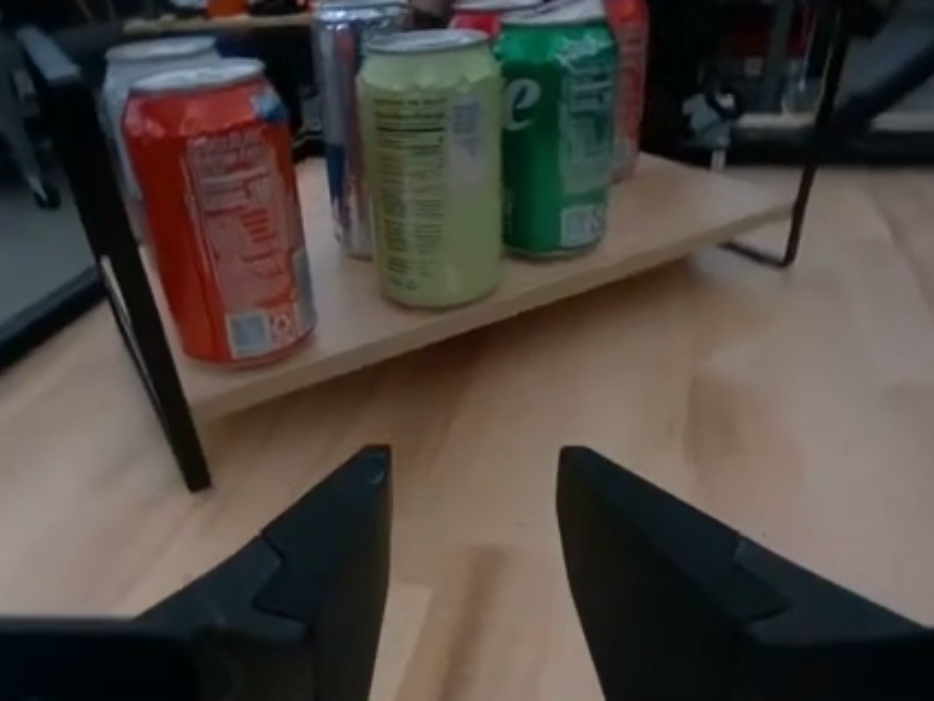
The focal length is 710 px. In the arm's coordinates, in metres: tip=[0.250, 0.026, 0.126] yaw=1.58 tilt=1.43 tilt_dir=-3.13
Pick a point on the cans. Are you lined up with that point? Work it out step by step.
Cans: at (429, 165)
Where the gripper would land if it went straight down: below the picture
Offset right in the picture: about -0.005 m
Offset up in the picture: about 0.227 m
Picture right, in the arm's axes = (cos(yaw), sin(yaw)) = (cos(1.58), sin(1.58)) = (-0.009, 1.000)
Picture up, in the arm's axes = (-sin(yaw), cos(yaw)) = (-1.000, -0.009)
Move = offset right * picture right + offset up * picture up = -0.005 * (-0.009, 1.000) + 0.227 * (-1.000, -0.009) = (-0.227, -0.007) m
Target = tip + move = (0.250, 0.026) + (-0.227, -0.007) = (0.023, 0.019) m
Distance to move = sqrt((-0.227)^2 + (-0.007)^2) = 0.227 m
Lined up (within 0.02 m)? 0.227 >= 0.02, so no
